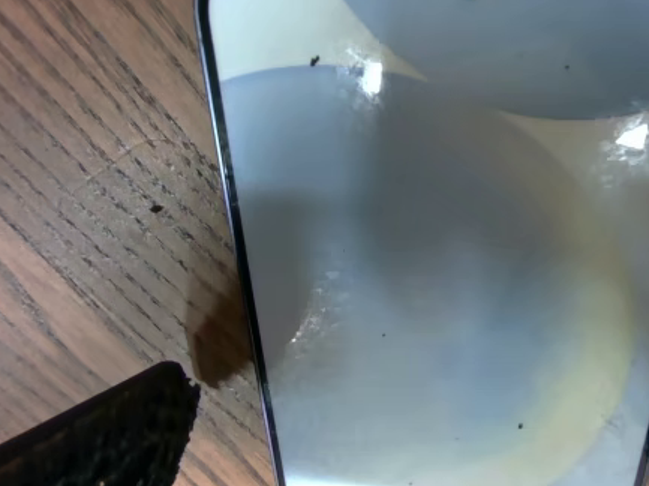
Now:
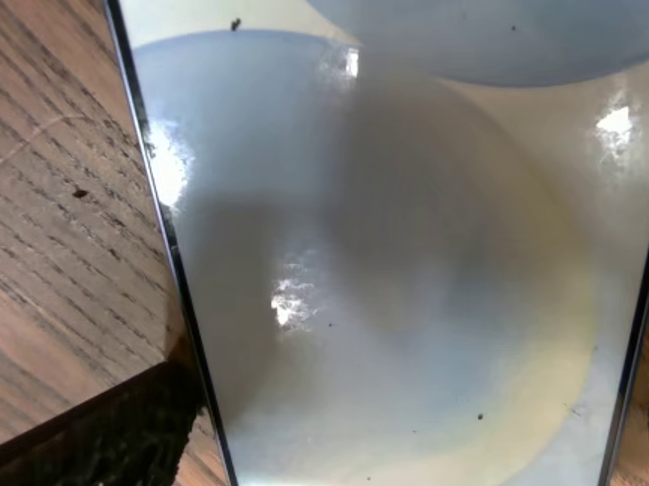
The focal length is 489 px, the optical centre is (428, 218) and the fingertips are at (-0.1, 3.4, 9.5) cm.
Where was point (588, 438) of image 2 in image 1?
[623, 450]
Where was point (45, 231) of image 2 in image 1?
[122, 243]
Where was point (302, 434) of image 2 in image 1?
[343, 437]
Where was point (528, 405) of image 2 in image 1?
[568, 414]
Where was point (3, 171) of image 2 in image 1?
[89, 187]
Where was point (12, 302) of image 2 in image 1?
[87, 307]
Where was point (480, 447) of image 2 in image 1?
[519, 456]
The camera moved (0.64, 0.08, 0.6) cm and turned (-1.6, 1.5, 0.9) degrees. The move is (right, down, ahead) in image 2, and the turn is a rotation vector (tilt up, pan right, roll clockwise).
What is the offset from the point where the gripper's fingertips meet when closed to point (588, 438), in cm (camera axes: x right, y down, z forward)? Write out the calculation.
Match in image 1: (623, 450)
Lens distortion: small
With the camera's turn undone = (623, 450) rotated by (1.6, -1.5, -0.9) degrees = (609, 428)
Disparity in x = 609 - 588 = 21 px
Pixels from centre = 609 - 428 = 181 px
Depth = (focal length · move right - pixels from centre · move ahead) / disparity = (489 · 0.64 - 181 · 0.6) / 21 = (312.96 - 108.6) / 21 = 204.36 / 21 = 9.7 cm
Right of the camera = (x - centre x) · depth / focal length = (588 - 428) · 9.7 / 489 = 3.2 cm
Down from the camera = (y - centre y) · depth / focal length = (438 - 218) · 9.7 / 489 = 4.4 cm
Offset = (right, down, depth) - fingertips = (3.2, 4.4, 9.7) - (-0.1, 3.4, 9.5) = (3.3, 1.0, 0.2) cm
Between the fingers? maybe
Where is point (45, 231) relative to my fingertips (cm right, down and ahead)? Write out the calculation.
Match in image 1: (122, 243)
Lens distortion: small
With the camera's turn undone = (122, 243) rotated by (1.6, -1.5, -0.9) degrees = (105, 235)
Disparity in x = 105 - 45 = 60 px
Pixels from centre = 105 - 428 = -323 px
Depth = (focal length · move right - pixels from centre · move ahead) / disparity = (489 · 0.64 - (-323) · 0.6) / 60 = (312.96 - (-193.8)) / 60 = 506.76 / 60 = 8.4 cm
Right of the camera = (x - centre x) · depth / focal length = (45 - 428) · 8.4 / 489 = -6.6 cm
Down from the camera = (y - centre y) · depth / focal length = (231 - 218) · 8.4 / 489 = 0.2 cm
Offset = (right, down, depth) - fingertips = (-6.6, 0.2, 8.4) - (-0.1, 3.4, 9.5) = (-6.5, -3.2, -1.1) cm
Between the fingers? no
